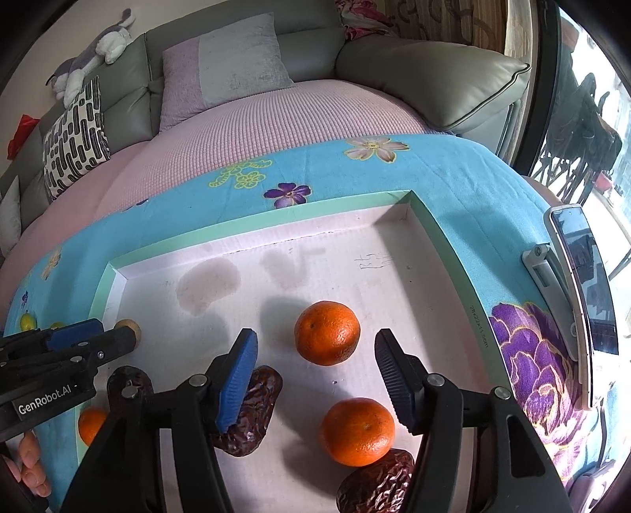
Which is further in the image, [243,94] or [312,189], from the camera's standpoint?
[243,94]

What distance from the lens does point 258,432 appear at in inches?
3.86

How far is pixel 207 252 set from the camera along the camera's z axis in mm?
194

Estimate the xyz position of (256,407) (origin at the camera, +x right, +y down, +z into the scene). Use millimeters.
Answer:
(-29, 68, 105)

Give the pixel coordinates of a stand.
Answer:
(551, 288)

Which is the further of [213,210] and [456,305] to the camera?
[213,210]

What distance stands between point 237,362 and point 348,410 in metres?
0.055

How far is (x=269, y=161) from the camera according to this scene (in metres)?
0.282

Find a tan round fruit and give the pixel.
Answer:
(138,333)

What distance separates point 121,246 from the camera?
0.774ft

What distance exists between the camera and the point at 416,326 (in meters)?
0.142

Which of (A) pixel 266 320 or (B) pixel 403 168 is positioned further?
(B) pixel 403 168

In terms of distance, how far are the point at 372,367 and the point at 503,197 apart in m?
0.235

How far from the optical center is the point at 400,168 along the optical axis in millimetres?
242

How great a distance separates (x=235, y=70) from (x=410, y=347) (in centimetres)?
72.7

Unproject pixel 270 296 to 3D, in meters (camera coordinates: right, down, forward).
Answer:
(-0.031, 0.018, 0.168)

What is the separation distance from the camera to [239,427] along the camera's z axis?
0.307 ft

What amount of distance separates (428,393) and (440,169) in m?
0.255

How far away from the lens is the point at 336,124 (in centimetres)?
34.2
